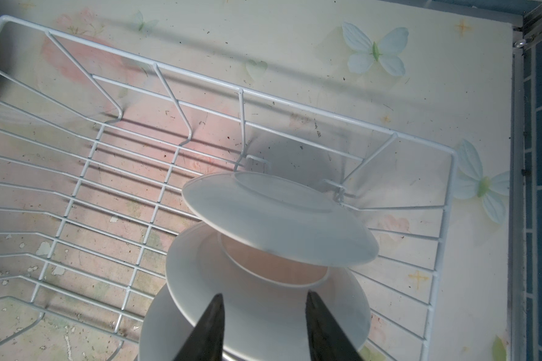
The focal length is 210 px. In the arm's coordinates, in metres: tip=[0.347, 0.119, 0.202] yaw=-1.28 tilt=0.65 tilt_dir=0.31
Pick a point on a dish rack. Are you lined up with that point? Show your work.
Dish rack: pixel (47, 294)
Spot straight below the gripper: (263, 253)
Offset right in the picture ≈ -0.292 m
Offset up in the picture ≈ -0.046 m
Picture right, in the arm's axes = (cos(yaw), sin(yaw)) = (cos(-1.28), sin(-1.28)) = (0.287, -0.958)
Picture up, in the arm's axes = (-sin(yaw), cos(yaw)) = (0.958, 0.287)
Move = offset right × picture right + offset up × picture up = -0.292 × (0.287, -0.958) + (-0.046) × (0.958, 0.287) = (-0.128, 0.267) m
New position = tip + move = (0.347, 0.119) + (-0.128, 0.267) = (0.219, 0.386) m
Length of the move = √((-0.128)² + 0.267²) = 0.296 m
Lined up (within 0.02 m)? 0.296 ≥ 0.02, so no
